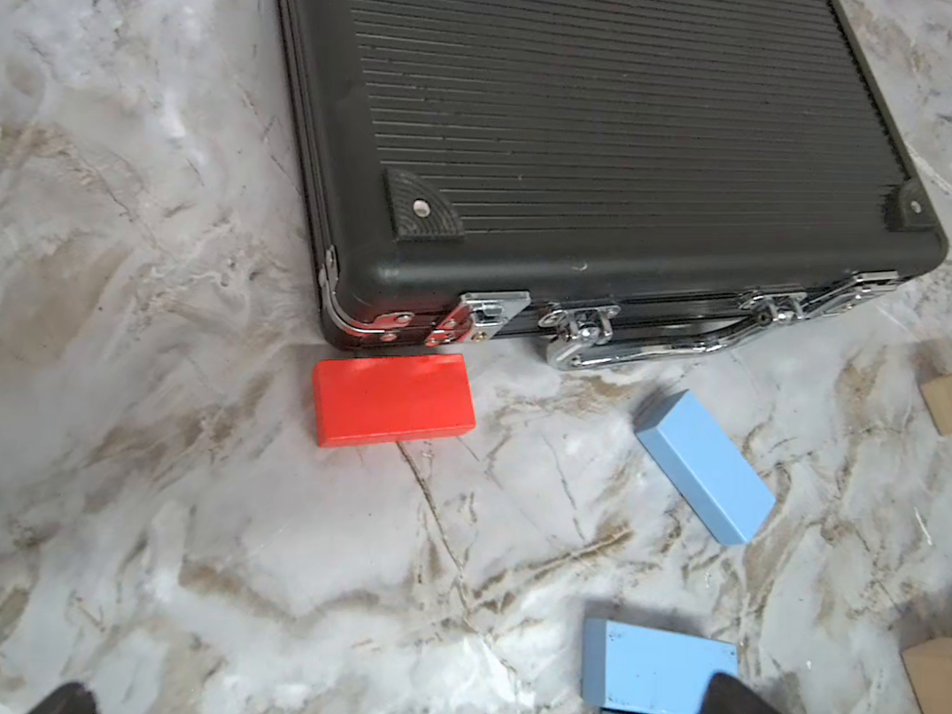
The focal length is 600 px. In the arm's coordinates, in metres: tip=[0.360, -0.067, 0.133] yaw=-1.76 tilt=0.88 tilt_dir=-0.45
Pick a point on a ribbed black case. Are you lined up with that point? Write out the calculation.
Ribbed black case: pixel (593, 121)
Spot straight below the gripper: (290, 661)
Gap right in the picture ~ 0.097 m
Gap up in the picture ~ 0.184 m
Picture right, in the arm's axes = (cos(yaw), sin(yaw)) = (cos(-1.76), sin(-1.76)) = (-0.188, -0.982)
Picture up, in the arm's axes = (-sin(yaw), cos(yaw)) = (0.982, -0.188)
Move = gap right * picture right + gap up * picture up = 0.097 * (-0.188, -0.982) + 0.184 * (0.982, -0.188) = (0.162, -0.130) m
New position = tip + move = (0.360, -0.067) + (0.162, -0.130) = (0.522, -0.197) m
Distance to move = sqrt(0.162**2 + (-0.130)**2) = 0.208 m
Lined up (within 0.02 m)? 0.208 >= 0.02, so no
